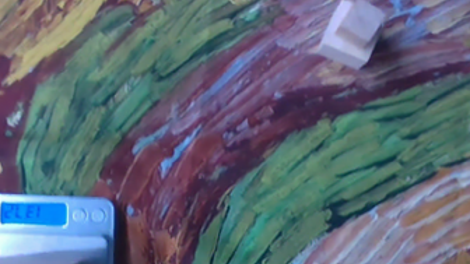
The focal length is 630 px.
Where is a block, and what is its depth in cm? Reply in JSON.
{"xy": [350, 38], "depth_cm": 37.3}
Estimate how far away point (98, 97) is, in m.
0.416
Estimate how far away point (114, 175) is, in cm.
41.6
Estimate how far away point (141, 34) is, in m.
0.414
